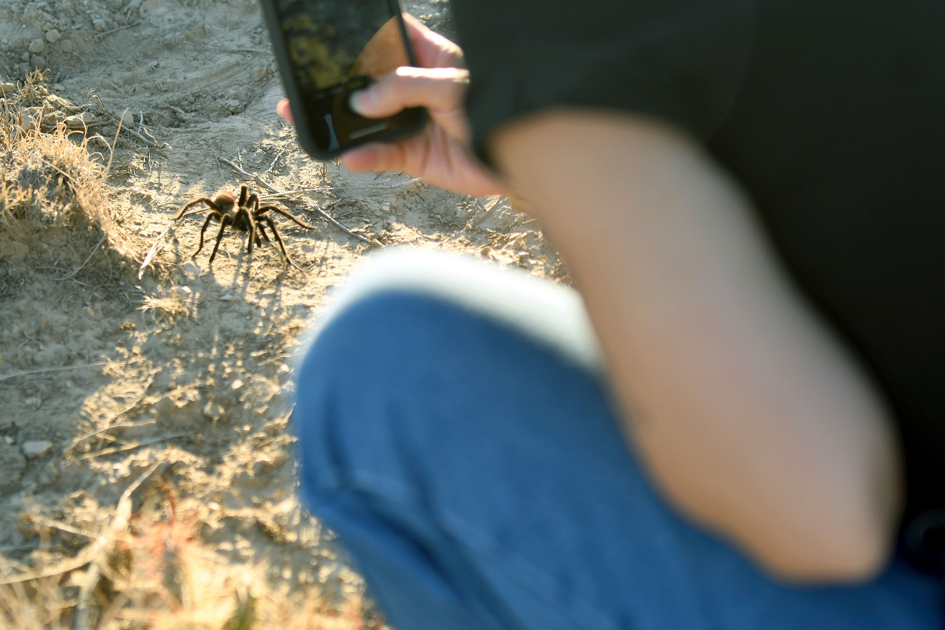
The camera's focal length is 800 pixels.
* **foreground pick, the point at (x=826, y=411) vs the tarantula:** the point at (x=826, y=411)
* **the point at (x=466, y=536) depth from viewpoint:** 10.0 inches
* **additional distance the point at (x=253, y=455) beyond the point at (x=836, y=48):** 11.3 inches
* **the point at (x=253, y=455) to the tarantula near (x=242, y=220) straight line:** 8.9 inches
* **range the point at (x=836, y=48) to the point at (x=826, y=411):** 3.8 inches
